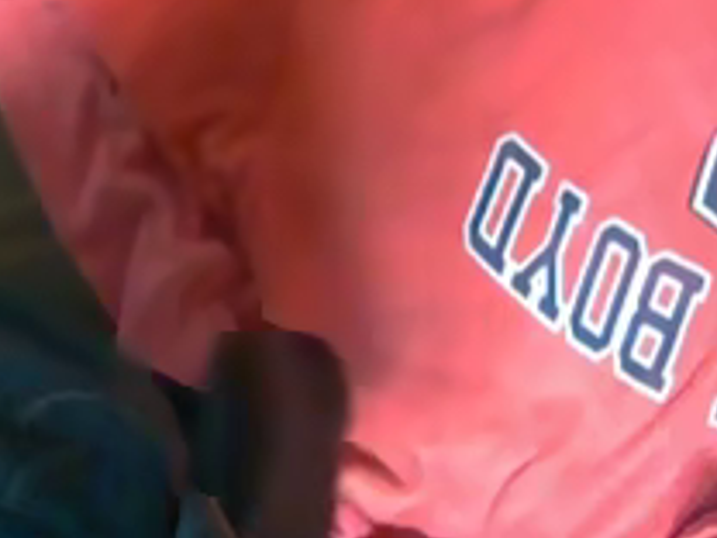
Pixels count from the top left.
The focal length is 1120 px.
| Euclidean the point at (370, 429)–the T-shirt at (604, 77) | 15.1 cm. |
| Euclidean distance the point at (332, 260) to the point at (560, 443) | 10.0 cm. |
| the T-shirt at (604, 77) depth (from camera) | 41.4 cm. |
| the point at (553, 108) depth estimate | 41.4 cm. |
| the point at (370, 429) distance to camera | 42.2 cm. |
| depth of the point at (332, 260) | 41.9 cm. |
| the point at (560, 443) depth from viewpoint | 41.3 cm. |
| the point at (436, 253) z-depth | 41.7 cm. |
